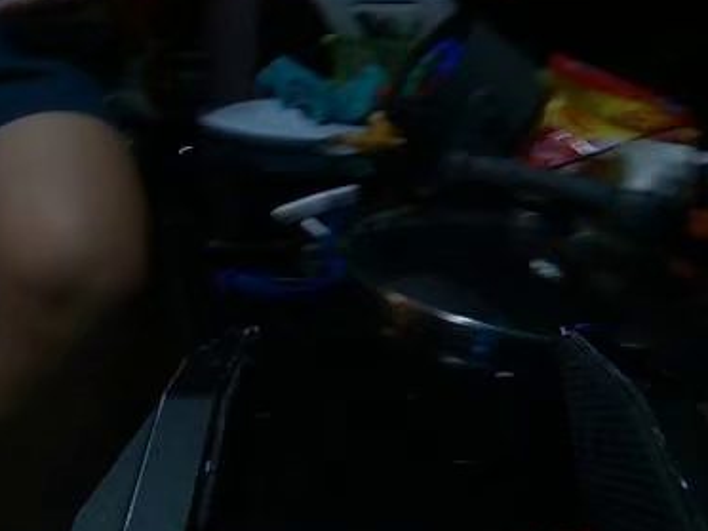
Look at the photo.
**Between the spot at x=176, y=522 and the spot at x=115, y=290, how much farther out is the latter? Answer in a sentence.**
The spot at x=115, y=290 is 437 millimeters farther back.

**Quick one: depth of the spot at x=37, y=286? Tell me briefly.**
About 509 millimeters.

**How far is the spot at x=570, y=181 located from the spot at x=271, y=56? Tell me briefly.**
Roughly 595 millimeters in a straight line.

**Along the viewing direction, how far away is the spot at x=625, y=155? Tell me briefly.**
Around 650 millimeters.

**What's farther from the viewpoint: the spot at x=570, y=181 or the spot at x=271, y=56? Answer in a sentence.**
The more distant is the spot at x=271, y=56.

